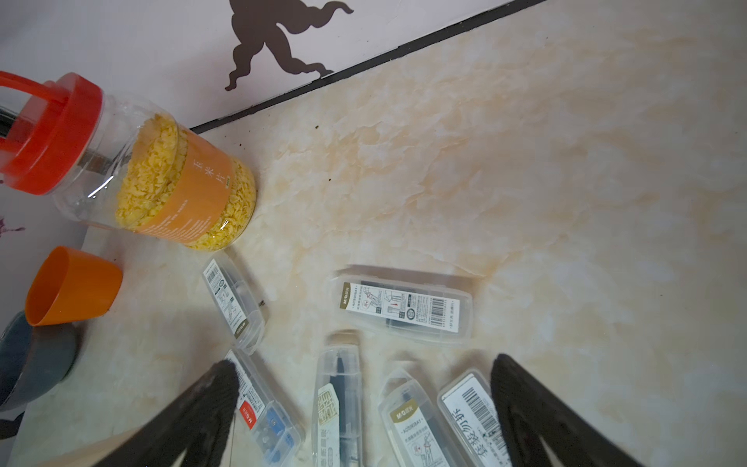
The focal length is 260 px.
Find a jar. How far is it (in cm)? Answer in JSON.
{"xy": [97, 150], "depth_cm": 23.6}
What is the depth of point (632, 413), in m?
0.17
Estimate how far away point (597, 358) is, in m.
0.19
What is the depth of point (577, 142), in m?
0.24
